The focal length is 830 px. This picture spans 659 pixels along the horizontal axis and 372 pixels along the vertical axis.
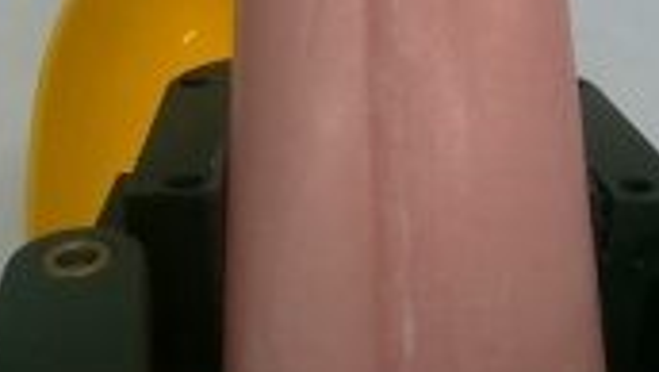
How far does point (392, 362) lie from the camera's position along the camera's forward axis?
0.068 m

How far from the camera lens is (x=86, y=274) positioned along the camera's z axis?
7.6 centimetres

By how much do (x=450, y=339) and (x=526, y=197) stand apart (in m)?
0.015

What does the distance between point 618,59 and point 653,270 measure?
0.432 feet

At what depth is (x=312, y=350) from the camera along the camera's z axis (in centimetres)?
7.0

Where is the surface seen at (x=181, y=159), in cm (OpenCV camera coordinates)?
(-1.5, -0.3, 8.6)

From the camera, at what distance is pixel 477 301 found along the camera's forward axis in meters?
0.069

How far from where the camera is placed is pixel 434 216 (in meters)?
0.071

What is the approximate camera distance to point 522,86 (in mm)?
77

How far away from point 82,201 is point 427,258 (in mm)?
83

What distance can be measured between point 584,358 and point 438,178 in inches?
0.76

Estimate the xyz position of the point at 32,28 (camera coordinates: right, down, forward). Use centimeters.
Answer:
(-7.0, -3.7, 19.5)

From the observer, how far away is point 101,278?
0.075 metres

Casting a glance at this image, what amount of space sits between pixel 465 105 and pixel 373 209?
0.042 ft

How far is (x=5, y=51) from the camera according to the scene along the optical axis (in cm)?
19.2

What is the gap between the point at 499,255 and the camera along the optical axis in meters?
0.071

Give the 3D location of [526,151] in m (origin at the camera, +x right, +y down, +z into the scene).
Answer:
(0.018, -0.003, 0.075)
